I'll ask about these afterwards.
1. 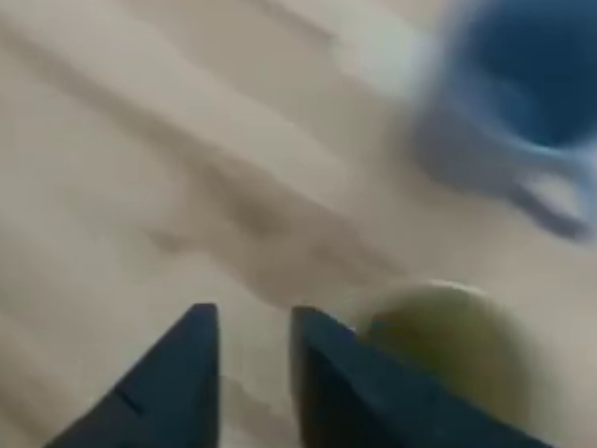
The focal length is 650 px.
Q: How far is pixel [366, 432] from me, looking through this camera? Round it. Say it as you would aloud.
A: Seven centimetres
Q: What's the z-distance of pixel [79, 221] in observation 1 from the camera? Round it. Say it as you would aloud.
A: Thirty-five centimetres
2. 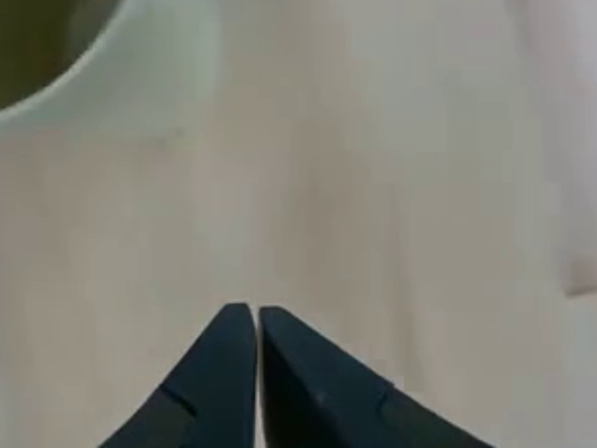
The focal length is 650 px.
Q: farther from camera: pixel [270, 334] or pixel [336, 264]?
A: Pixel [336, 264]
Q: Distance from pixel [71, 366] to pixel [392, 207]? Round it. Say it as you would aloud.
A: Thirteen centimetres
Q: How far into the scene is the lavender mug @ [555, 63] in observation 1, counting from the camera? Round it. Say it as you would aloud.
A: Thirty-four centimetres
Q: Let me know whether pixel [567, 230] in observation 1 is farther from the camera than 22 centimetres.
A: Yes
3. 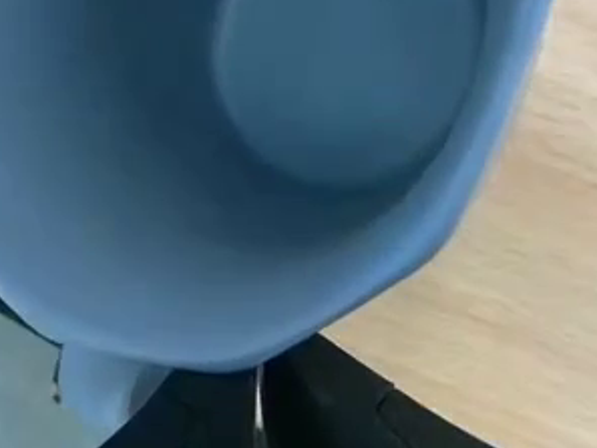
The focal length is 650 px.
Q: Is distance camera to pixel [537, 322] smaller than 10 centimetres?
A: No
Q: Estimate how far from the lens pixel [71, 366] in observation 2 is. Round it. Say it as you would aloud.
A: Twenty-three centimetres
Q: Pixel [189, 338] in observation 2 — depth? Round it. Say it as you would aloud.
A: Twenty-three centimetres
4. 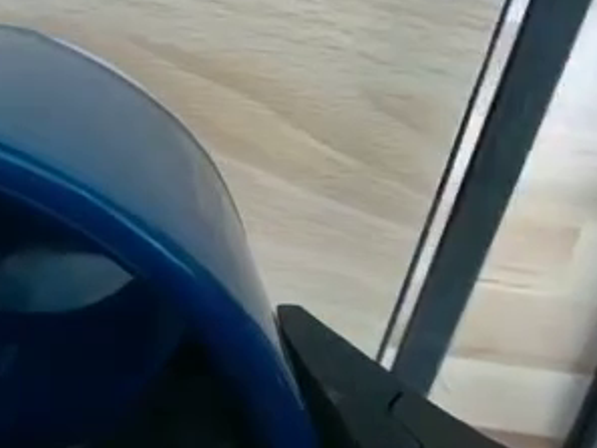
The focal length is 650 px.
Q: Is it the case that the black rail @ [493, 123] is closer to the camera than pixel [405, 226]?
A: Yes
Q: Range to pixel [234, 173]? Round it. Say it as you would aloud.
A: Seventeen centimetres
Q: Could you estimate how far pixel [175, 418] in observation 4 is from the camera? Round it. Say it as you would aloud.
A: Seven centimetres
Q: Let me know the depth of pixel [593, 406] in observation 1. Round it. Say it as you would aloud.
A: Thirty-five centimetres
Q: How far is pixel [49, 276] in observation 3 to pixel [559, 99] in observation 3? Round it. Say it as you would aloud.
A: Twelve centimetres
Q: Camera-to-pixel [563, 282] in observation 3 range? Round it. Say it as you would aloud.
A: Sixteen centimetres
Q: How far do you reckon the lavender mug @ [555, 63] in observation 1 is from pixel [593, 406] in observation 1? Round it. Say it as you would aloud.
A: Seventeen centimetres
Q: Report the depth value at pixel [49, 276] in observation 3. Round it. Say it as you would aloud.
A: Nine centimetres
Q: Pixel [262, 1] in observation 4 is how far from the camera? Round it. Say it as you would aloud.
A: Sixteen centimetres
